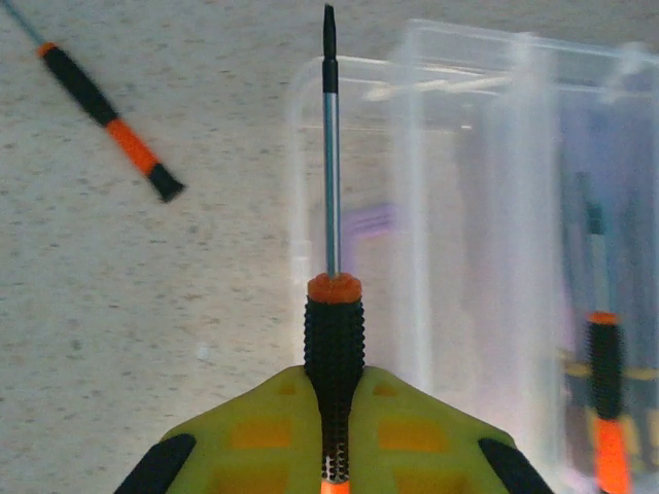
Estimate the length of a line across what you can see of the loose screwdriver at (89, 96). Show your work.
Physical span ≈ 1.3 cm
Opposite edges: (80, 105), (99, 88)
Span in pixels = √((99 − 80)² + (105 − 88)²) = 25 px
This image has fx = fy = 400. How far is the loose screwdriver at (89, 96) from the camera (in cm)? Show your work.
Depth = focal length × physical span / span in pixels = 400 × 1.3 / 25 = 20.8 cm
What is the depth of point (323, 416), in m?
0.084
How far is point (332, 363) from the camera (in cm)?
7.9
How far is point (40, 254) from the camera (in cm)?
20.3
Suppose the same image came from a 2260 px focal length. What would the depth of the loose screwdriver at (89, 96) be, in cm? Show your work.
Depth = focal length × physical span / span in pixels = 2260 × 1.3 / 25 = 117.5 cm
